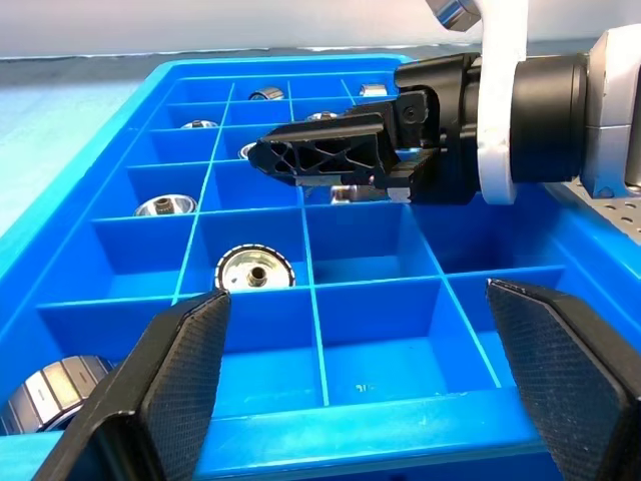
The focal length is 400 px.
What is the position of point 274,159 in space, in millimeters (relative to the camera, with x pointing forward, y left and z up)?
(186, 22, 39)

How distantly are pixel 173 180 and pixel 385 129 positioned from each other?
12.4 cm

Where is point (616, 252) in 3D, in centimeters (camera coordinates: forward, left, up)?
(13.9, -10.5, -0.3)

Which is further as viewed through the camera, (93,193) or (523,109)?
(93,193)

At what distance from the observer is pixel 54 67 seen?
1.694 ft

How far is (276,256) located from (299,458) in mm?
115

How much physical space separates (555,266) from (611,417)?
0.109 meters

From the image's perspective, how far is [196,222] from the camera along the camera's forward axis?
0.612 ft

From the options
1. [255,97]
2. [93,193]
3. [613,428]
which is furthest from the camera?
[255,97]

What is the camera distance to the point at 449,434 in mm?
90

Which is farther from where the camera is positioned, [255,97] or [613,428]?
[255,97]

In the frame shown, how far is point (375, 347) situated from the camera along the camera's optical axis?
0.177 meters

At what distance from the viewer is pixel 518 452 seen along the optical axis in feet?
0.298

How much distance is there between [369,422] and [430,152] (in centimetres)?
11.5

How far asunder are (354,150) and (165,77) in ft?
0.710

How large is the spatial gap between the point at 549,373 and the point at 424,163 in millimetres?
105

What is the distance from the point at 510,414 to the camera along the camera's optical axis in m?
0.094

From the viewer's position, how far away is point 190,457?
0.073 meters

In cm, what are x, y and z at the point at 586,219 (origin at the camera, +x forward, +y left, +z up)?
(15.6, -10.6, 0.9)

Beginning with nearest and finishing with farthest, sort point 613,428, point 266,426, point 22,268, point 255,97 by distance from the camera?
point 613,428 → point 266,426 → point 22,268 → point 255,97

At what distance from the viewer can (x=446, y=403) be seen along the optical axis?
96 millimetres

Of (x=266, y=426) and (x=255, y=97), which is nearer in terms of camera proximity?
(x=266, y=426)

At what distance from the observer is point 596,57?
13.1 cm
